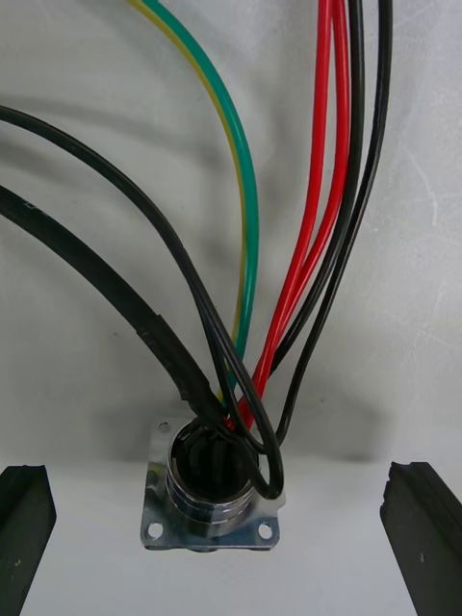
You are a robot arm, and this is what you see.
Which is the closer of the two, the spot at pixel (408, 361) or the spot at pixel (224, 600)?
the spot at pixel (408, 361)
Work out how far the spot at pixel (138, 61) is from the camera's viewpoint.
roughly 7.8 centimeters
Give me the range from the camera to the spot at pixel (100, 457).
roughly 11.6 centimeters
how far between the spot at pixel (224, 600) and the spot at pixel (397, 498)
roughly 8.8 centimeters
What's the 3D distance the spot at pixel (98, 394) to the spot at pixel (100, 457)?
roughly 2.3 centimeters
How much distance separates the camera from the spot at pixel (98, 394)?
roughly 10.8 centimeters
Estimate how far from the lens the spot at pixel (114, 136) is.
roughly 8.3 centimeters
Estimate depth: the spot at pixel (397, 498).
roughly 9.5 centimeters
